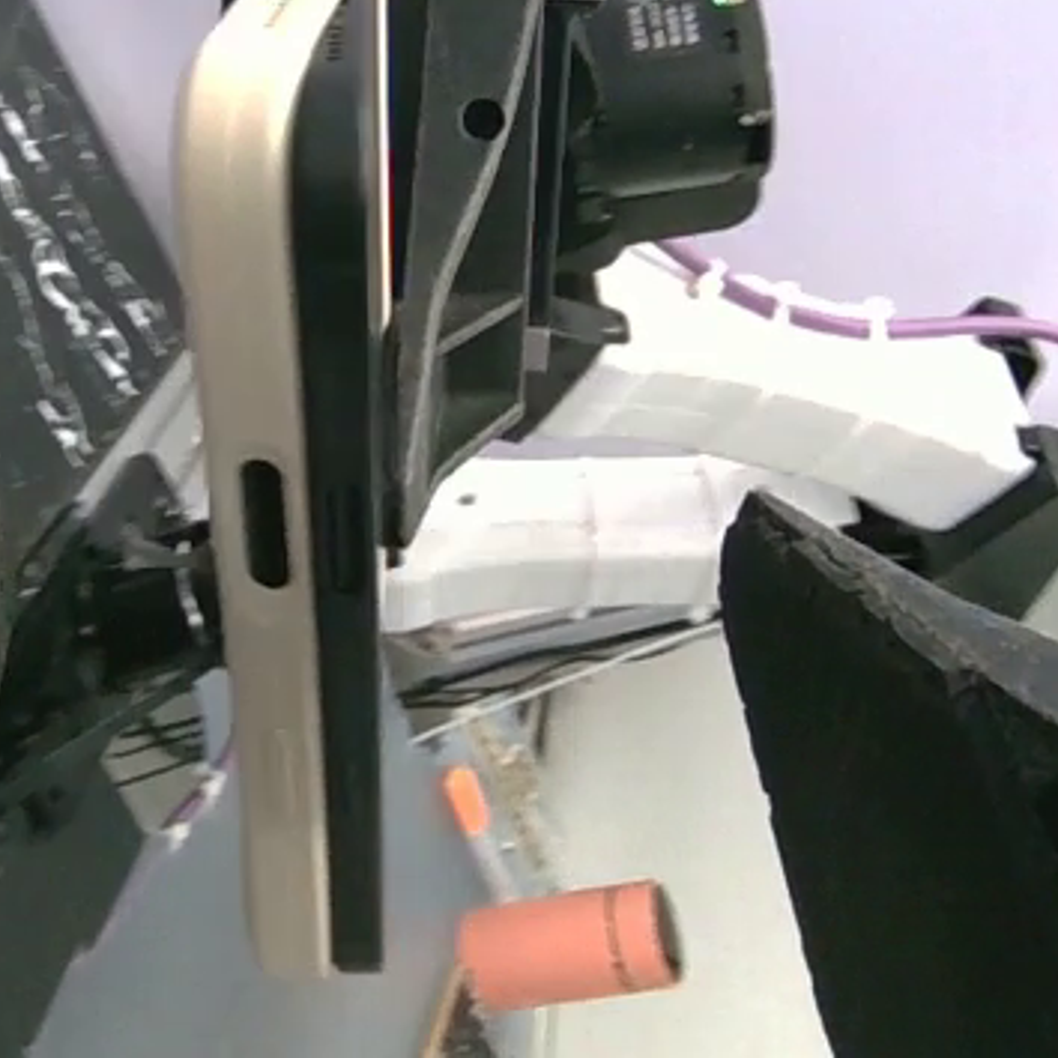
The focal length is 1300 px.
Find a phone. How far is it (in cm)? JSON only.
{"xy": [288, 79], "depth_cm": 13.1}
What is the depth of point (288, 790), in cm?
16.6
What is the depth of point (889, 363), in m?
0.448
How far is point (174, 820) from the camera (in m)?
0.595
